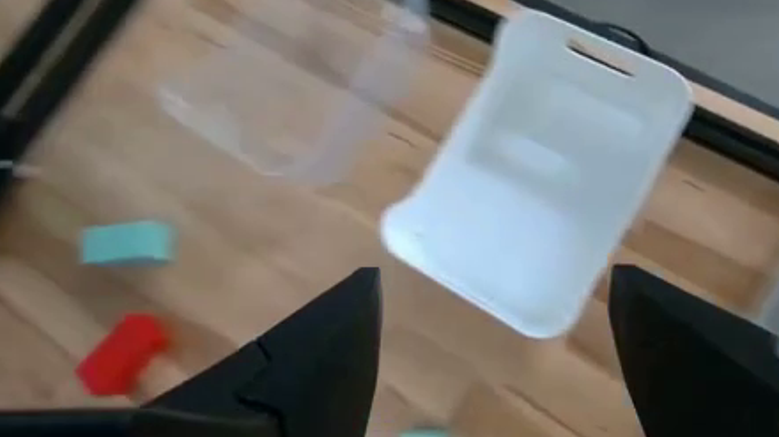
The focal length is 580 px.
Can the hand, opened 2 centimeters, get around the red block @ (x=137, y=340)?
Answer: no
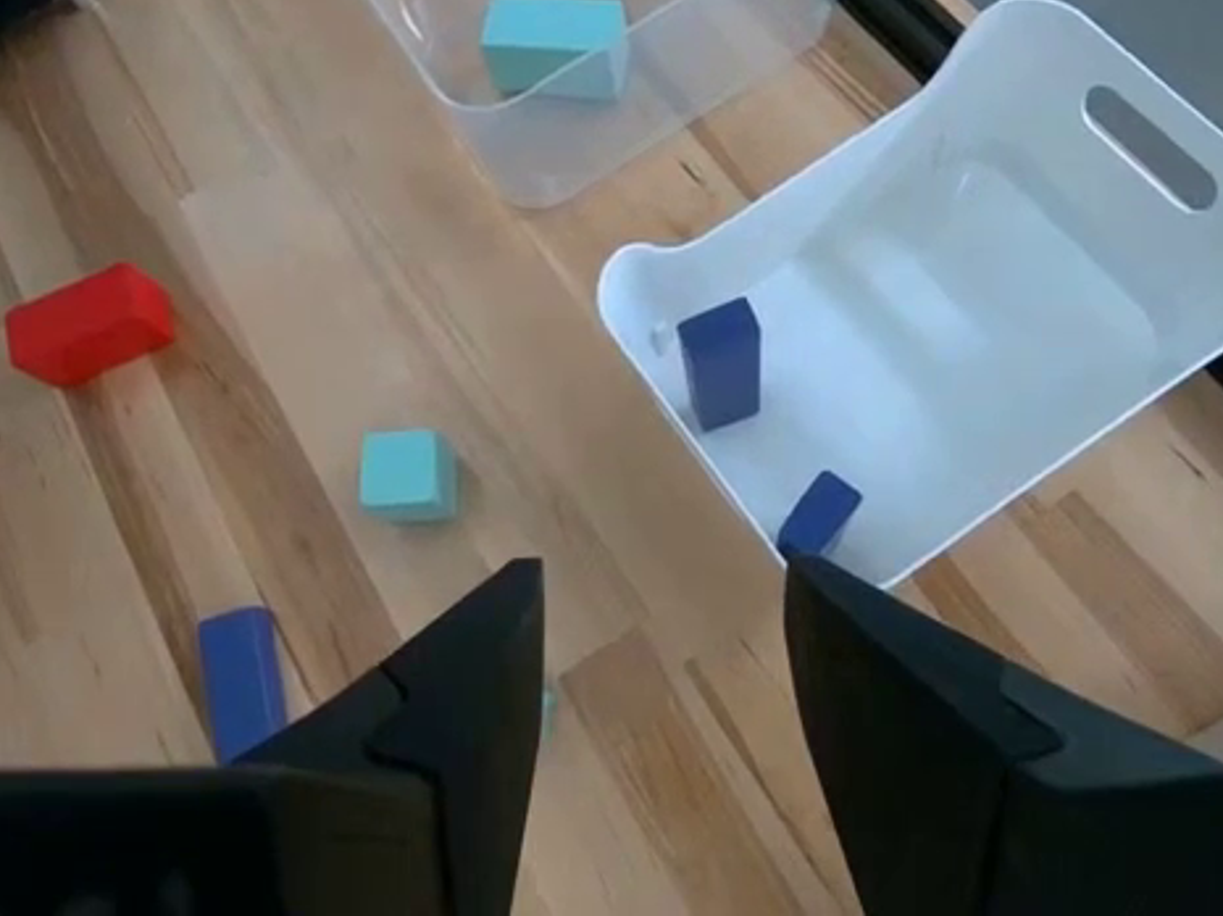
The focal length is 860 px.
Can the hand, opened 1.5 centimeters, get around the teal cube @ (x=406, y=483)?
Answer: no
